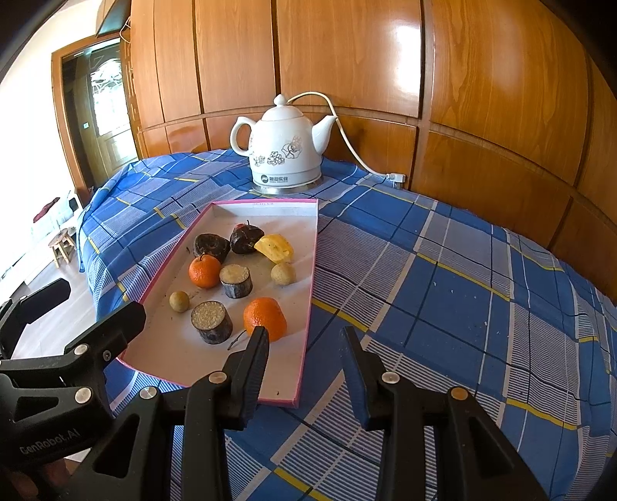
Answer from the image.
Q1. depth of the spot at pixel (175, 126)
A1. Approximately 820 mm.

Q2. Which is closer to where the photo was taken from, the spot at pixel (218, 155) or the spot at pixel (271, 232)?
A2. That's the spot at pixel (271, 232).

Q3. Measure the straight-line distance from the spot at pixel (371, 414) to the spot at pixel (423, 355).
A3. It comes to 172 mm.

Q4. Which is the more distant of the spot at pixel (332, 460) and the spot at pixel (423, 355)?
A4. It's the spot at pixel (423, 355).

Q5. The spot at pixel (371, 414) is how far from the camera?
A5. The spot at pixel (371, 414) sits about 63 mm away.

